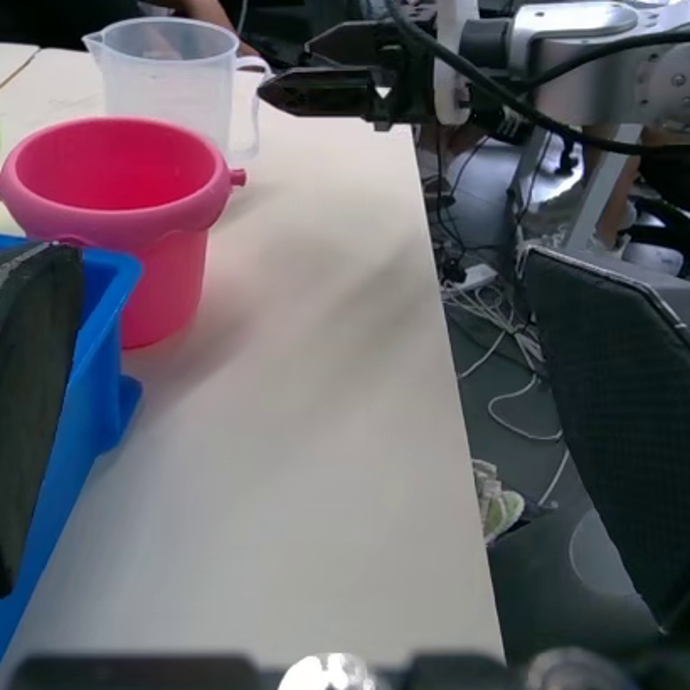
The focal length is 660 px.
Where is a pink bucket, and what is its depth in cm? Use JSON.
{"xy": [137, 185], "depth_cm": 36.7}
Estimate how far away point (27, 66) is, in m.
0.64
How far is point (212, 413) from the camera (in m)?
0.31
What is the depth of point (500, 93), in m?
0.34
